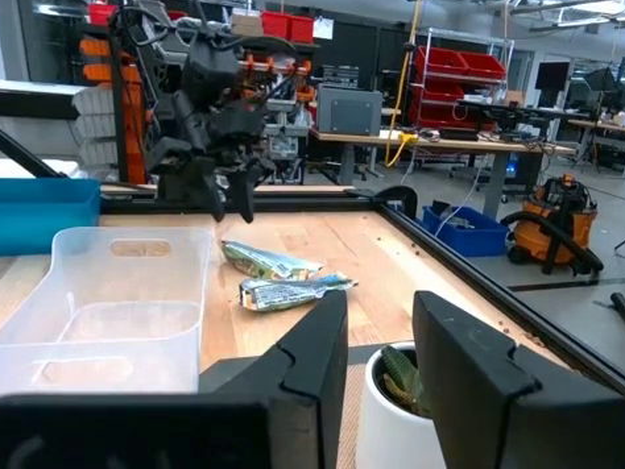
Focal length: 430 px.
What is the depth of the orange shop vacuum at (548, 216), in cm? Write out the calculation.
Physical size ≈ 53.3 cm
Edges: (545, 183), (554, 265)
Size in pixels = √((554 − 545)² + (265 − 183)²) = 82 px
Distance = focal length × physical size ÷ size in pixels = 430 × 53.3 ÷ 82 = 279.5 cm
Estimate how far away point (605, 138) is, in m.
5.145
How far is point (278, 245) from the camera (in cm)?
62.2
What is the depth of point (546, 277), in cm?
267.4
